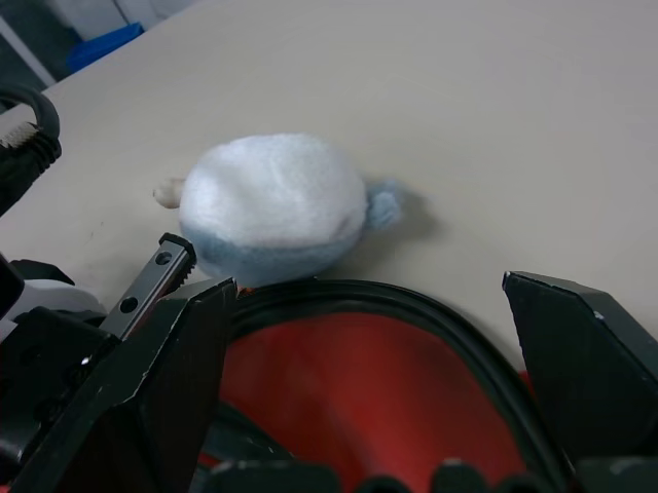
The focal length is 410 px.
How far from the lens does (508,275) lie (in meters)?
0.102

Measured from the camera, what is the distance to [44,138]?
0.385 ft

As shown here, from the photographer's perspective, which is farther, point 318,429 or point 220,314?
point 318,429

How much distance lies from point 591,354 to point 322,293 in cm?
11.7

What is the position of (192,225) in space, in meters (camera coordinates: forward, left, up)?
(0.163, 0.053, 0.009)

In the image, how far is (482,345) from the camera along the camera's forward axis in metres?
0.145

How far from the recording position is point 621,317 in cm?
7.0

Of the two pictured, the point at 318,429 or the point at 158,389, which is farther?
the point at 318,429

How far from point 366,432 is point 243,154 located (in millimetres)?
120

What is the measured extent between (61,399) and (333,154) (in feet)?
0.430

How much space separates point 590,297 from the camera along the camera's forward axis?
0.075 metres

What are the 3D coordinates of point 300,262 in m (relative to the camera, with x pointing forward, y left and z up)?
(0.167, 0.010, -0.007)

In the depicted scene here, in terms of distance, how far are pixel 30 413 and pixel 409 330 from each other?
126 millimetres

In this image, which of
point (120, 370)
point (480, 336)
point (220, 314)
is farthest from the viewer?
point (480, 336)

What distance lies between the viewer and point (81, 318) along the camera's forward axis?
0.143 meters

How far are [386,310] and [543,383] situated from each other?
0.289 ft

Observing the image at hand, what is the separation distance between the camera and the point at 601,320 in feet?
0.227

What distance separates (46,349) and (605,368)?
5.33 inches

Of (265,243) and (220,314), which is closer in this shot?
(220,314)

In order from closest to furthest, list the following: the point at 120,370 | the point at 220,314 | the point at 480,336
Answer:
the point at 120,370 → the point at 220,314 → the point at 480,336

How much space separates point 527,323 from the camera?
90 mm

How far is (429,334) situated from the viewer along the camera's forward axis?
15.9cm

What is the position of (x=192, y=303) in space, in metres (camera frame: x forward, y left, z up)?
(0.076, 0.025, -0.011)
